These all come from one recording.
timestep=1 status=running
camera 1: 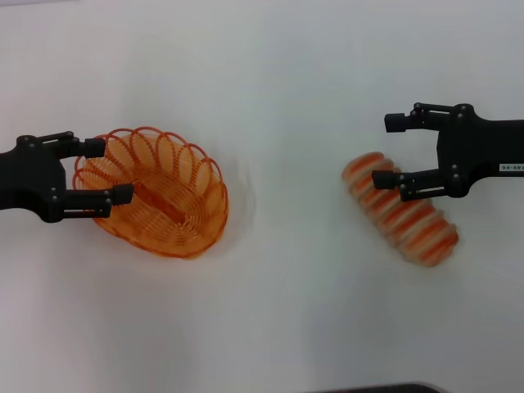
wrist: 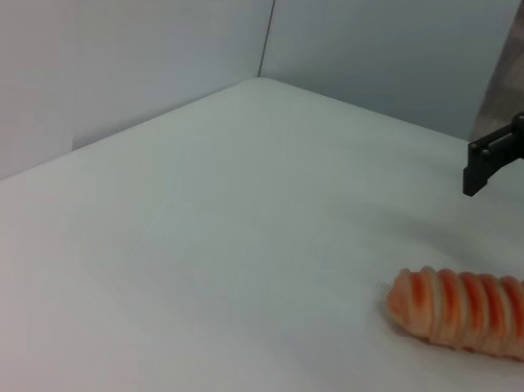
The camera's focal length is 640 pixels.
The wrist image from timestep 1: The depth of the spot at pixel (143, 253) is 45.1 centimetres.
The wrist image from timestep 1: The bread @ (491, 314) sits 40.4 centimetres from the camera.
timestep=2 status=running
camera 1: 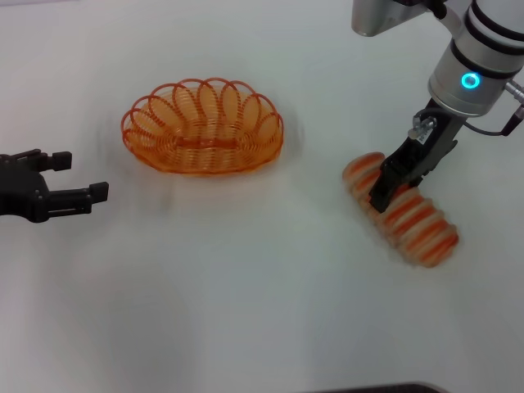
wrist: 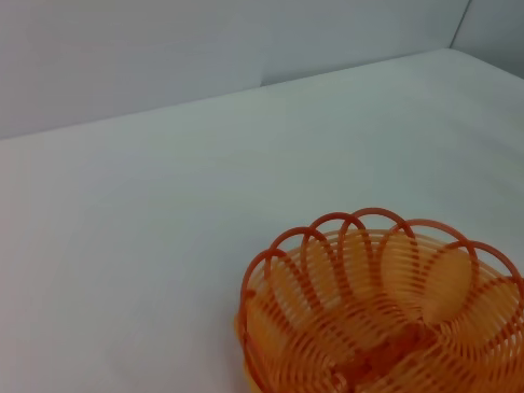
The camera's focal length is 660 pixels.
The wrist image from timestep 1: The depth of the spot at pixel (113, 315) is 38.8 centimetres.
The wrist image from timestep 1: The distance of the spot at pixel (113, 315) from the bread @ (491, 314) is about 23.4 centimetres.
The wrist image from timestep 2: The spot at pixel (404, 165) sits 52.7 centimetres from the camera.
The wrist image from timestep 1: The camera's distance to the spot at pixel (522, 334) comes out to 40.3 centimetres.
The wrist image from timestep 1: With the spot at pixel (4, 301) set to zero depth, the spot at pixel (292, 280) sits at 7.1 centimetres.
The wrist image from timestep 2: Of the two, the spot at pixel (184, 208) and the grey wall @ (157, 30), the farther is the grey wall @ (157, 30).
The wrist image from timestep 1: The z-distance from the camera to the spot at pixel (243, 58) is 80.2 centimetres.
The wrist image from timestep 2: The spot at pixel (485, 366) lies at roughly 32.1 centimetres from the camera.
